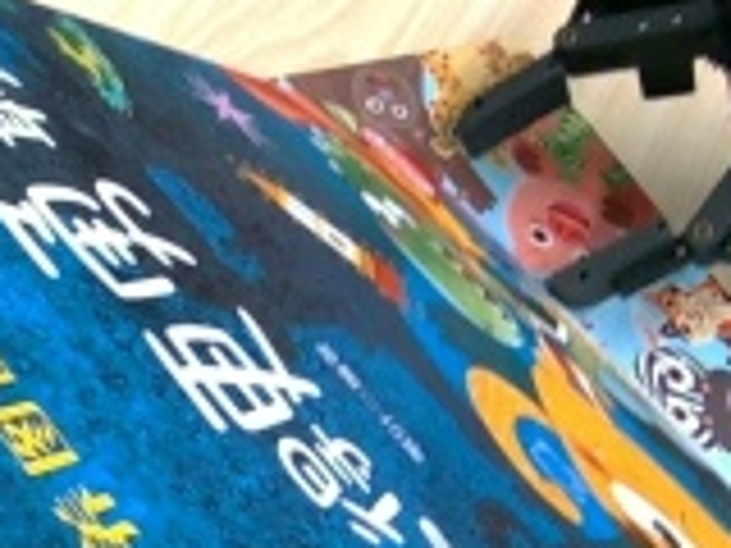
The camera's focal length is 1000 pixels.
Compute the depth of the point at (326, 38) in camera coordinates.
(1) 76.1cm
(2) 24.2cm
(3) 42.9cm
(3)

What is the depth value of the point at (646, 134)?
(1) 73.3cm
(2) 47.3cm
(2)

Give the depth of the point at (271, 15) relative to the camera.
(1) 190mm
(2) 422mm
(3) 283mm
(2)

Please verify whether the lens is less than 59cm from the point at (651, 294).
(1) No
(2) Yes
(2)

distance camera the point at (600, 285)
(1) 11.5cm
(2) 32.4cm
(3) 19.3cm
(2)

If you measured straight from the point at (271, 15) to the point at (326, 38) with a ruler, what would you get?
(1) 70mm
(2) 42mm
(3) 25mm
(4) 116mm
(3)

